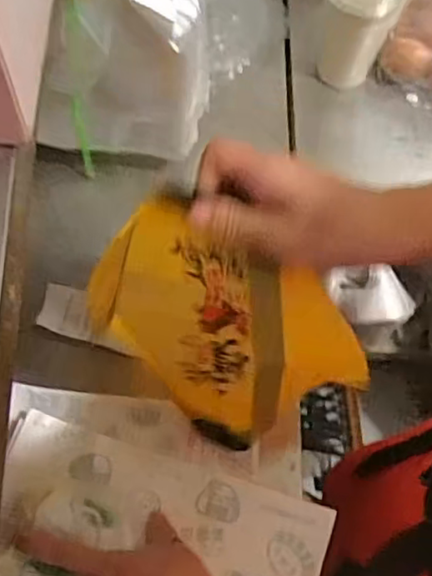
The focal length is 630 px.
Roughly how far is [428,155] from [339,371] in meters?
0.376

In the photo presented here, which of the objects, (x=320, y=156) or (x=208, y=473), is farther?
(x=320, y=156)

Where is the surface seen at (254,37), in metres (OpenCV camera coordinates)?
(0.041, -0.271, 0.769)

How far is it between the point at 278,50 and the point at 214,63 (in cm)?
7.9

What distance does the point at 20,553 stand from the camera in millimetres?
440

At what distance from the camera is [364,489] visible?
580 mm

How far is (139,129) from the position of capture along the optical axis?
0.639 meters

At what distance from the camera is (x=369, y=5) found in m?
0.686

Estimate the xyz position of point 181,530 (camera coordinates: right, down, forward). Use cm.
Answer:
(-2.9, 20.2, 49.8)

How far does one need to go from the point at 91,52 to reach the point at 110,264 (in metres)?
0.207

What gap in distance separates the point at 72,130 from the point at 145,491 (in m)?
0.353

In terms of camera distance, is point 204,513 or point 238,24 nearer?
point 204,513

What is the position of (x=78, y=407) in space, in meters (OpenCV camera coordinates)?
(-0.122, 0.106, 0.544)

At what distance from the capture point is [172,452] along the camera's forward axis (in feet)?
1.751

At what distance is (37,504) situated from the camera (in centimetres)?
46.2

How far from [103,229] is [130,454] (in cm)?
31.7

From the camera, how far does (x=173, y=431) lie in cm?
54.3

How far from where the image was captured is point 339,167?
29.53 inches

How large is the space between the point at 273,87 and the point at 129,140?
218 mm

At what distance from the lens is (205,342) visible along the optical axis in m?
0.510

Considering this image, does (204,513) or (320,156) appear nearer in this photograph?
(204,513)
